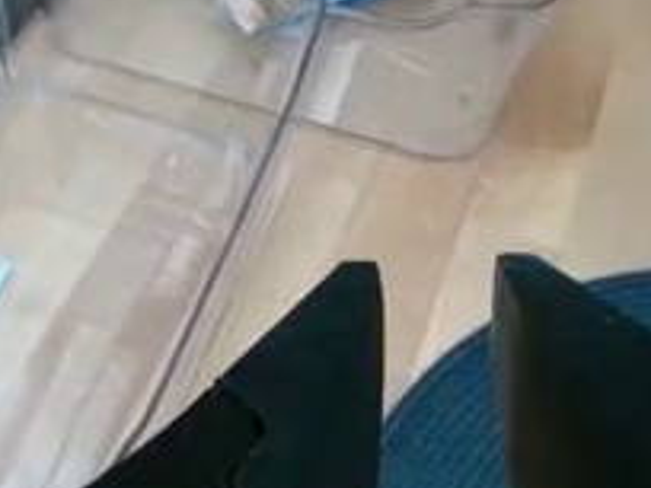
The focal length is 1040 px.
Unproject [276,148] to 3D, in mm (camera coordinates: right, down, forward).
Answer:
(-24, -47, 494)

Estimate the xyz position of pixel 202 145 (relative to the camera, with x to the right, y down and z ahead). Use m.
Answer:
(-0.058, -0.048, 0.489)

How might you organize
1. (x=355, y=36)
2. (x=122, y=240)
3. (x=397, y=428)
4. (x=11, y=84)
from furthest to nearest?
(x=355, y=36), (x=11, y=84), (x=122, y=240), (x=397, y=428)

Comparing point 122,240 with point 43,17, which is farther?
point 43,17

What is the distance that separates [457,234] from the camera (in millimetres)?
475

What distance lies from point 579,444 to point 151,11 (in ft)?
1.617

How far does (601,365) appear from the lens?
0.080 meters

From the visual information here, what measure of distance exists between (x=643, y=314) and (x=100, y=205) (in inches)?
9.59

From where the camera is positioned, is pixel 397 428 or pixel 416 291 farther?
pixel 416 291

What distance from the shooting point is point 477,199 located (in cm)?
49.0

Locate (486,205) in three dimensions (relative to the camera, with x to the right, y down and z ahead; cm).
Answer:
(7.5, -1.9, 48.8)

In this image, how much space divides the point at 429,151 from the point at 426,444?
15.2 centimetres

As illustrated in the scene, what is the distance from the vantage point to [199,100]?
505 millimetres

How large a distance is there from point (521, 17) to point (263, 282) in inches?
9.05

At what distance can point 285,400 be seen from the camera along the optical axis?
0.074 m

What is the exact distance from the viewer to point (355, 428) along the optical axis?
0.077 metres

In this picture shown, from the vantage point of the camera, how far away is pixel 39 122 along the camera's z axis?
19.08 inches

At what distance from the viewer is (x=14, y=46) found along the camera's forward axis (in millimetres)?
512

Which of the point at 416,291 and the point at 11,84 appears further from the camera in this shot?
the point at 11,84

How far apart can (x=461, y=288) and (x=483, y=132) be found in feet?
0.311

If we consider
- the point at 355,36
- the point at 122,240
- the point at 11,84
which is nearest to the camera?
the point at 122,240

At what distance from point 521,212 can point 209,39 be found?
18.3 cm

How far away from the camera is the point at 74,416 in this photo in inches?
15.81
